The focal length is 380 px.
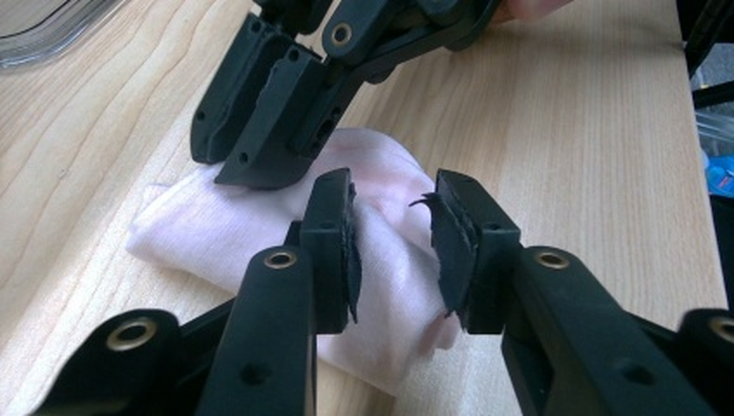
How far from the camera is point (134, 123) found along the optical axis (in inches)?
5.80

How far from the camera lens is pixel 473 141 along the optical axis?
0.153m

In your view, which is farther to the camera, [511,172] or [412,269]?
[511,172]

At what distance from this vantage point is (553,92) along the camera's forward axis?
170 millimetres

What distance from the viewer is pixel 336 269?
6.7 cm

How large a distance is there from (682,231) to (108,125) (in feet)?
0.733

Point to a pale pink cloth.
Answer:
(260, 243)

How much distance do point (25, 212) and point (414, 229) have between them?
0.430 feet

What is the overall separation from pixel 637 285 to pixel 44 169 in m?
0.214

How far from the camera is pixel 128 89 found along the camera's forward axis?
0.156 m

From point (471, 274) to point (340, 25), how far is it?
5.9cm

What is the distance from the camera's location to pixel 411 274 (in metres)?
0.081

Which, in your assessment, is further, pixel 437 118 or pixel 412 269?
pixel 437 118

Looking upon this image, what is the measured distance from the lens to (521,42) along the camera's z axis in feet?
0.609

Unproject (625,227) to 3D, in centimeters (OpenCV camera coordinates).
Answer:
(9.6, 0.7, 13.8)

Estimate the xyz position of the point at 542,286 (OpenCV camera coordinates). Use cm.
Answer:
(2.7, 1.2, 5.7)

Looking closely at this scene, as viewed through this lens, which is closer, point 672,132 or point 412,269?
point 412,269

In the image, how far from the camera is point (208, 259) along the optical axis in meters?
0.094
